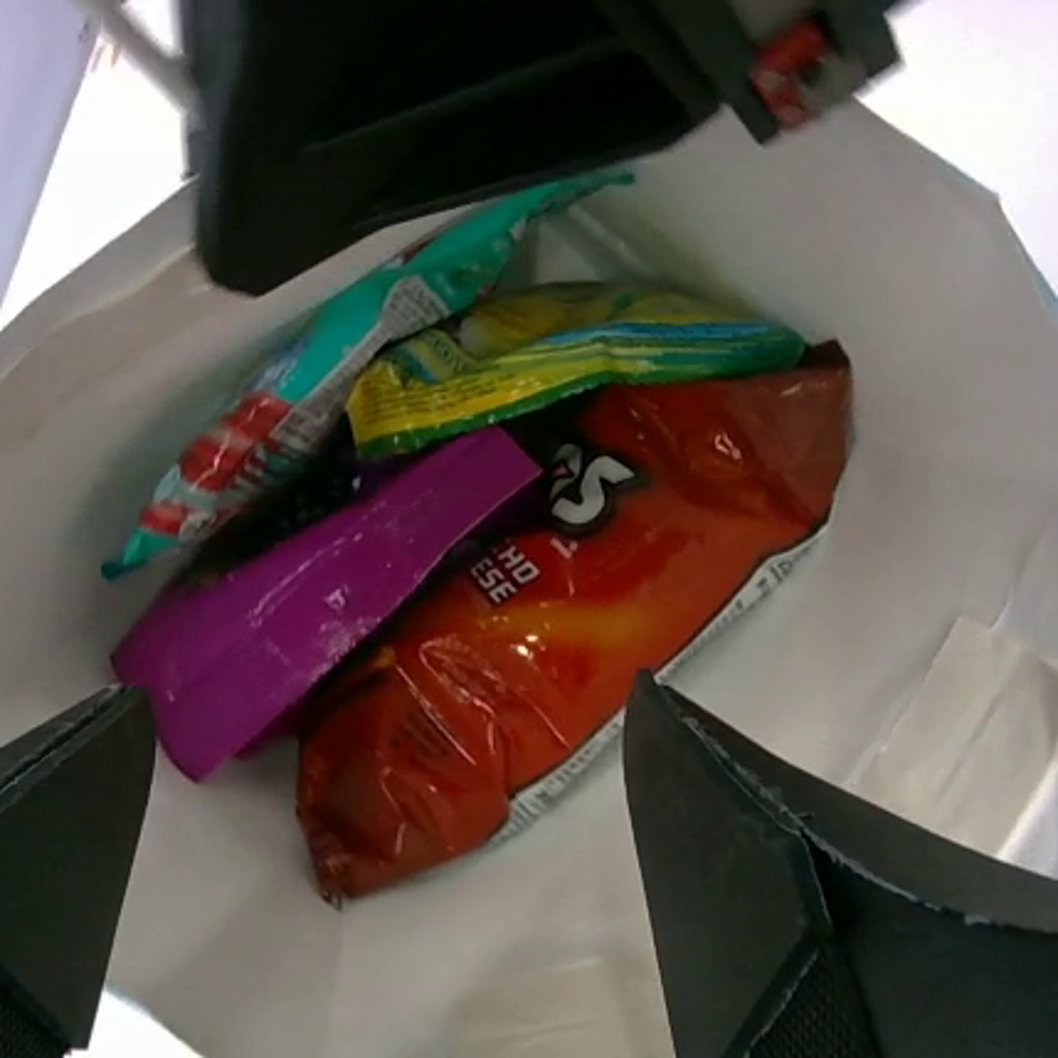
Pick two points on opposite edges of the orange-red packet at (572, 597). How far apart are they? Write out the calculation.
Physical span ≈ 20.1 cm
Edges: (310, 849), (815, 365)
Apparent span = √((815 − 310)² + (849 − 365)²) = 699 px
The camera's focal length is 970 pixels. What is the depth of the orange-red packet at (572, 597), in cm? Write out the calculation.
Distance = focal length × physical span / apparent span = 970 × 20.1 / 699 = 27.9 cm
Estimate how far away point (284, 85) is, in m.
0.11
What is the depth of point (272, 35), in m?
0.10
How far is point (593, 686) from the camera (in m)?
0.27
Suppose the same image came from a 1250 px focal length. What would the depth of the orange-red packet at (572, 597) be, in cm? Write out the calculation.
Distance = focal length × physical span / apparent span = 1250 × 20.1 / 699 = 35.9 cm
